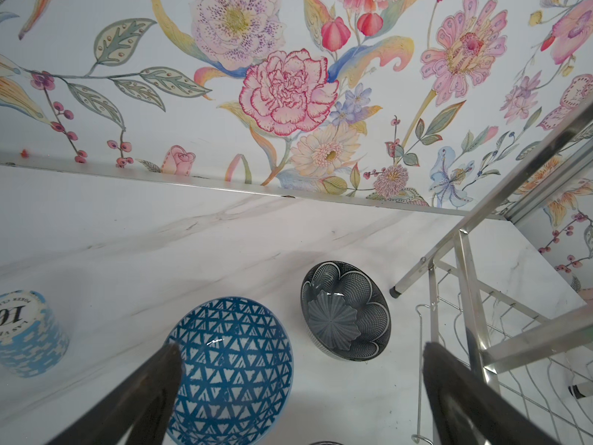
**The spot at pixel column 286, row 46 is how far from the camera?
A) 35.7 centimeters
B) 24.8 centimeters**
A

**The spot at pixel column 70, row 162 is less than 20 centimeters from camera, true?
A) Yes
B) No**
B

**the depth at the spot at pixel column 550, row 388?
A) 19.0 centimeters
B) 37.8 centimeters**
B

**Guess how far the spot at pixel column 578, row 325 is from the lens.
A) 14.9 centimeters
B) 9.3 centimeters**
A

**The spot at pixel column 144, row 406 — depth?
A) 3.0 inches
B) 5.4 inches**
A

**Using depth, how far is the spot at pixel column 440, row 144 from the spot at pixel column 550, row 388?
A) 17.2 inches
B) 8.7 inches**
A

